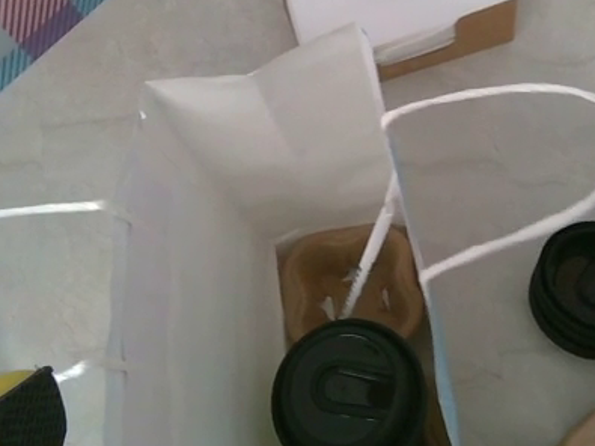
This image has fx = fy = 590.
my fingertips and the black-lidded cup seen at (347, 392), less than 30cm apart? Yes
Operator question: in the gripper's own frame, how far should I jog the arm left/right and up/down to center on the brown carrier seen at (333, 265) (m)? The gripper should go 0.010m left and 0.213m down.
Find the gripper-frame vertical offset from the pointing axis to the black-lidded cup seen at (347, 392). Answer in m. It's 0.179m down.
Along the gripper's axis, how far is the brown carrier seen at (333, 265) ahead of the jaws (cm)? About 34.1cm, forward only.
